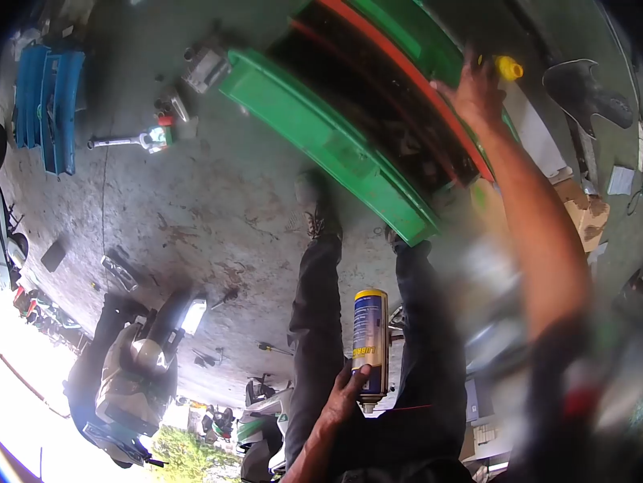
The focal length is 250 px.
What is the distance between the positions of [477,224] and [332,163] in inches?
23.11

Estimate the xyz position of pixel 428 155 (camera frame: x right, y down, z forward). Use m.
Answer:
(0.290, -0.235, 0.599)

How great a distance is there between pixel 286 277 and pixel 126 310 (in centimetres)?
142.6

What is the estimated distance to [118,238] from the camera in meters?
0.969

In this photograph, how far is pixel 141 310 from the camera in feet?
4.805

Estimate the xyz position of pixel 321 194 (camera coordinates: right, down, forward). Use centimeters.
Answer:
(0.0, -13.5, 69.9)

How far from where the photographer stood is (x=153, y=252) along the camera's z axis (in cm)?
102.6

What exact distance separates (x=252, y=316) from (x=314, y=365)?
977mm

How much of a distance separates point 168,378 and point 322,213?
1.049 meters

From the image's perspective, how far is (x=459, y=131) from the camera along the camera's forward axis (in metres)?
0.409

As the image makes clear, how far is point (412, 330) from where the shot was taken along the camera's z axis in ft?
1.605

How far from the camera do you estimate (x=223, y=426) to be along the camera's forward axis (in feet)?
13.555

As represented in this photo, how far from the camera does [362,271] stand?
94.0cm

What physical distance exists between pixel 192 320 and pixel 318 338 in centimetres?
132.0

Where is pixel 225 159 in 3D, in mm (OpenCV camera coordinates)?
(-294, -256, 693)

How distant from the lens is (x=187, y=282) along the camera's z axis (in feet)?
3.765

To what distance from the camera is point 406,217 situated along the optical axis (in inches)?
20.38
